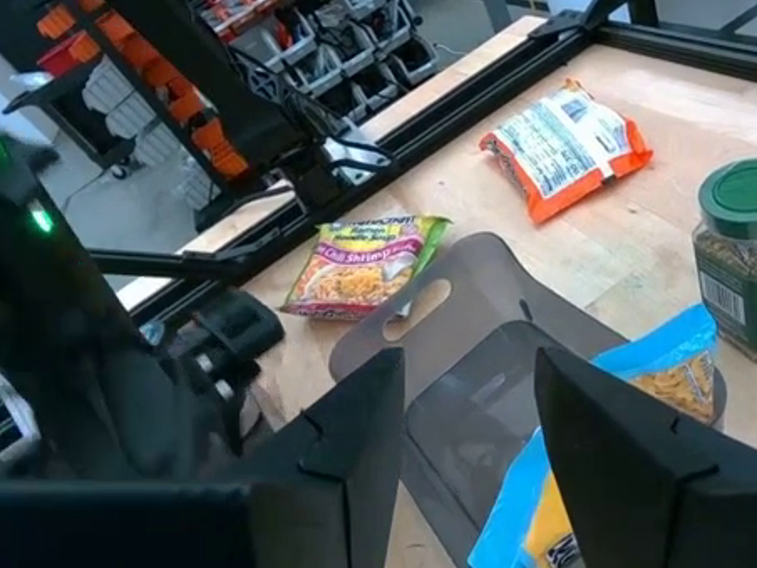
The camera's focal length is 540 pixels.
The approach-axis offset between the TCP and the blue pasta bag at (x=685, y=382) is 8 cm.
The left/right gap between the gripper fingers and the blue pasta bag at (x=685, y=382) measures 9 cm to the right.
To point right at the blue pasta bag at (x=685, y=382), the image-frame shift for the gripper is down.
